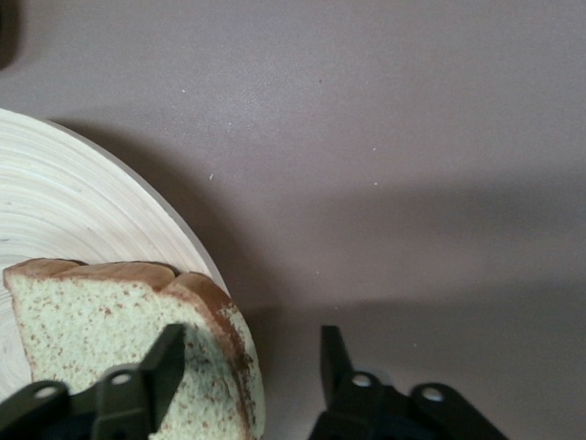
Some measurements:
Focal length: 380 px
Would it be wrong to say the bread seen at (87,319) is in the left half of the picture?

no

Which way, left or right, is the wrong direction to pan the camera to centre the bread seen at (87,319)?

right

